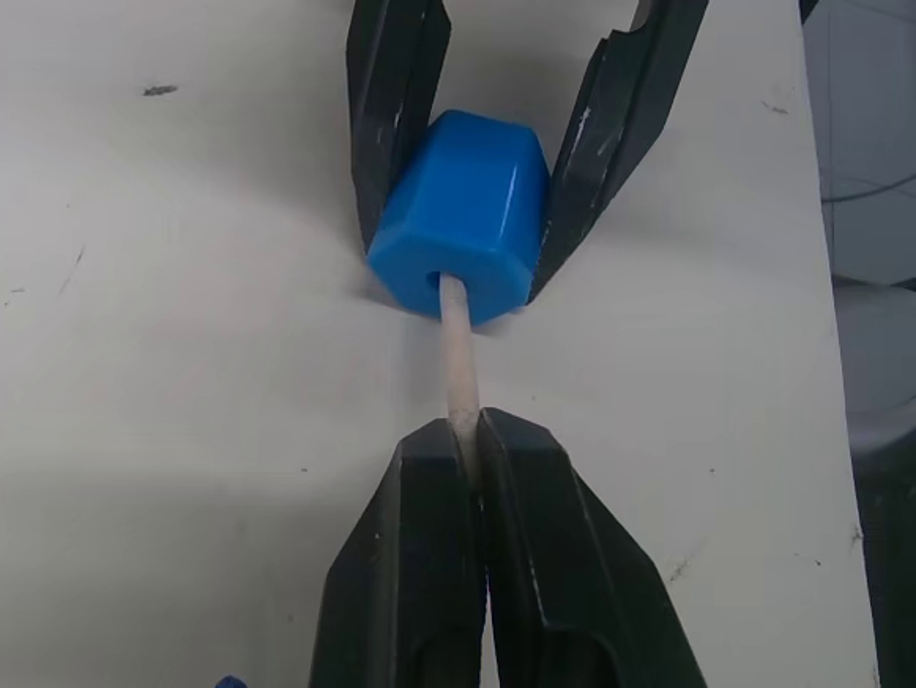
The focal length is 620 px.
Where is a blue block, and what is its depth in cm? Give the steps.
Pixel: (462, 213)
Endpoints: (390, 197), (539, 238)
Apparent span = √((539 - 390)² + (238 - 197)²) = 155 px
Physical span ≈ 2.9 cm
Depth = focal length × physical span / apparent span = 620 × 2.9 / 155 = 11.6 cm
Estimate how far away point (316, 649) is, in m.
0.062
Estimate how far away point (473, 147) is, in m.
0.114
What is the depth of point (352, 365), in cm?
12.5
